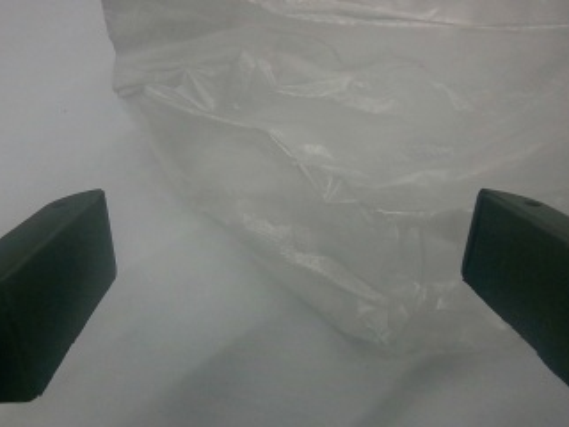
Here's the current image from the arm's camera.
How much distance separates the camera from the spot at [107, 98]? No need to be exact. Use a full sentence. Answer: The z-distance from the camera to the spot at [107, 98] is 21 centimetres.
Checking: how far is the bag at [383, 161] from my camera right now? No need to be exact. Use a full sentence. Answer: From the lens, the bag at [383, 161] is about 16 centimetres away.
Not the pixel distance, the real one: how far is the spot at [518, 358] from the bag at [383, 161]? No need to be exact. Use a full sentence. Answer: The direct distance between the spot at [518, 358] and the bag at [383, 161] works out to 8 centimetres.
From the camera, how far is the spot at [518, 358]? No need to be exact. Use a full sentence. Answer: From the viewpoint of this photo, the spot at [518, 358] is 12 centimetres away.
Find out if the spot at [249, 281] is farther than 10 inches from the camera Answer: No.
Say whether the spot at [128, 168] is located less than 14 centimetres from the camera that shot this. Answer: No.
